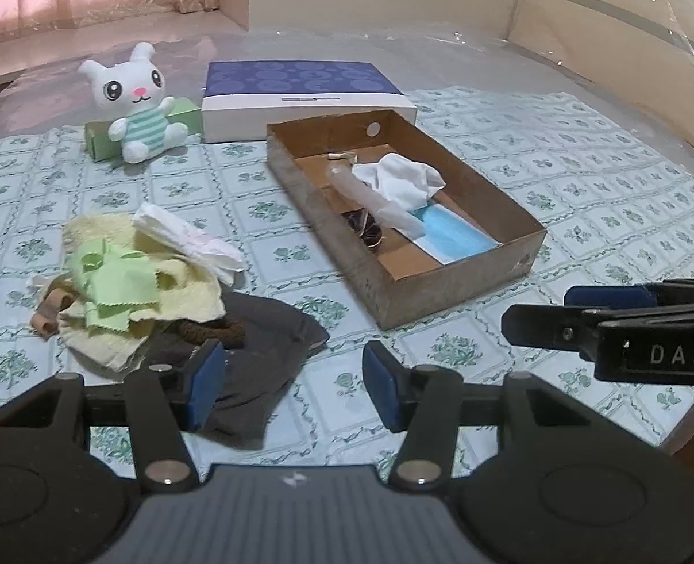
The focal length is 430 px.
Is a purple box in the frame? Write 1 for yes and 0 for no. 1
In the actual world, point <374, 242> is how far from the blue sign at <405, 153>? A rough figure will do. I don't see the blue sign anywhere in the frame.
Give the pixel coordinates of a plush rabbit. <132, 109>
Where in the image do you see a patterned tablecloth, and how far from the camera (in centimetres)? <593, 156>, 79 centimetres
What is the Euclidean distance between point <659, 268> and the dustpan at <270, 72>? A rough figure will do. I can't tell, because I don't see any dustpan.
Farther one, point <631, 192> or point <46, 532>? Point <631, 192>
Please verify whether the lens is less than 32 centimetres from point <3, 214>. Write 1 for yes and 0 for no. 0
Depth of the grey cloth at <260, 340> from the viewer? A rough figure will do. 36 centimetres
